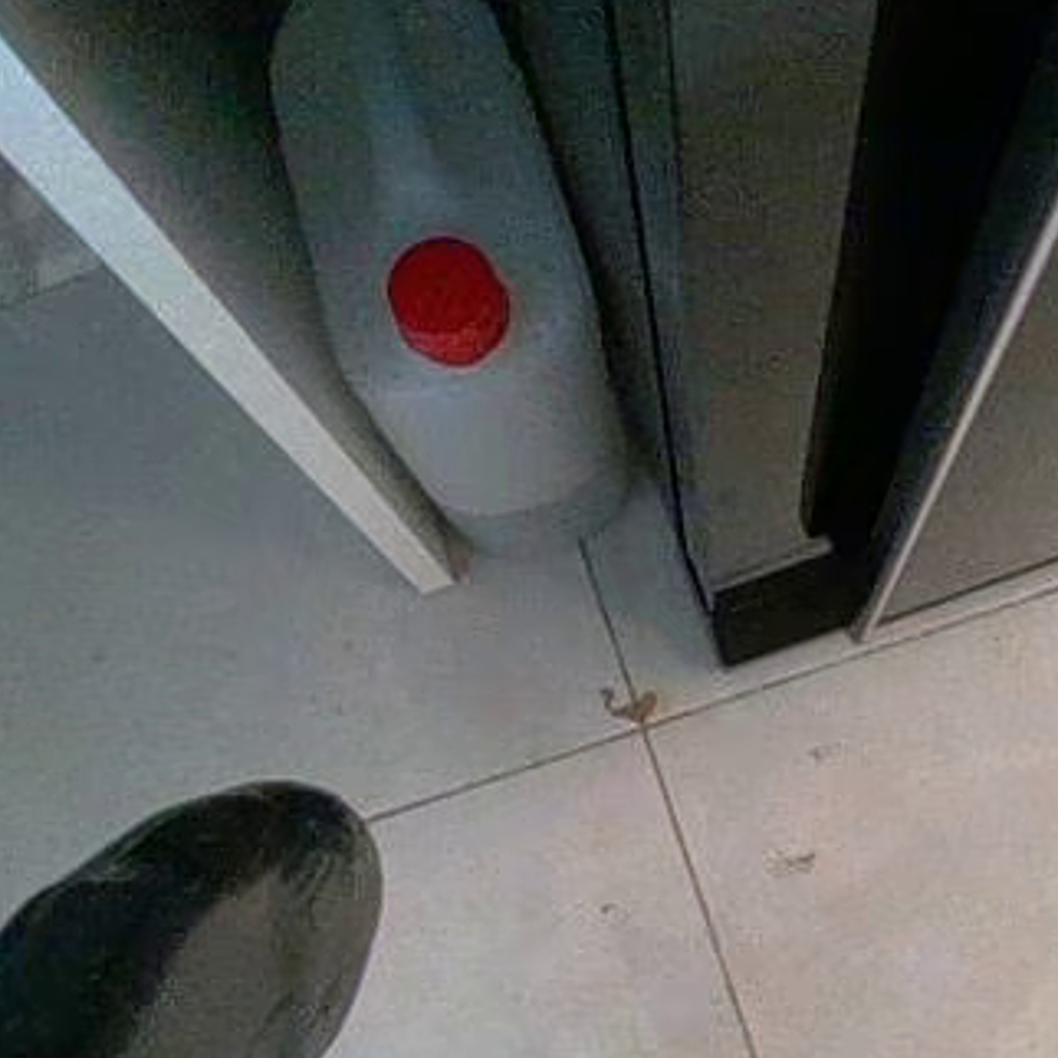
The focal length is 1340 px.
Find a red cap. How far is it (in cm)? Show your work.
Location: (451, 297)
Endpoints: (411, 245), (486, 357)
Size in the image = √((486 - 411)² + (357 - 245)²) = 135 px
Physical size ≈ 4.9 cm
Distance = focal length × physical size / size in the image = 1340 × 4.9 / 135 = 48.6 cm
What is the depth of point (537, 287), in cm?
51.1
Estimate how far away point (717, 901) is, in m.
0.674
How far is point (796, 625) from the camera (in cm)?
66.6
